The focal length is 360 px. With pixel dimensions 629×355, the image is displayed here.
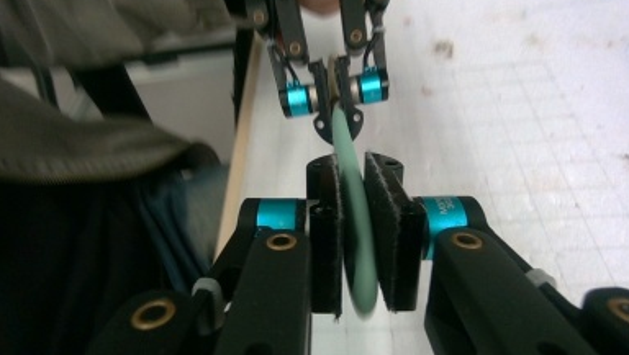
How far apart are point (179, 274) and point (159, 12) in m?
0.222

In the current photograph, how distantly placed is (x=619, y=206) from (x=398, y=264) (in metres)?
0.210

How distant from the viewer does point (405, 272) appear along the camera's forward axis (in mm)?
77

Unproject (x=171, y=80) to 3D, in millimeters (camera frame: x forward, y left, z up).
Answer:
(1428, 579, 391)

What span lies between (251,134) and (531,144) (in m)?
0.207

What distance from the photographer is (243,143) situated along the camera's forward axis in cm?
28.9

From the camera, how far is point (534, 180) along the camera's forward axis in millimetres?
227

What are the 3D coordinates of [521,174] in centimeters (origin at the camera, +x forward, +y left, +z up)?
(23.2, -13.6, 0.2)

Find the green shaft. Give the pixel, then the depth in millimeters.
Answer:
[352, 221], 91 millimeters

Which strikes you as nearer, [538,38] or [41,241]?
[41,241]

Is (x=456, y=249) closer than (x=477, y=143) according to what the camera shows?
Yes

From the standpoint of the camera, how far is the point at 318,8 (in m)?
0.225

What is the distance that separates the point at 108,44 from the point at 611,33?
425 millimetres

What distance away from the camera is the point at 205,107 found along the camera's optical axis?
1306 mm

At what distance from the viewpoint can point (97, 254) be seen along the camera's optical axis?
28.8 cm

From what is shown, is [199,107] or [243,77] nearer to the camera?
[243,77]

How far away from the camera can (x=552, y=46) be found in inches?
11.45

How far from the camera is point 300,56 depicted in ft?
0.546
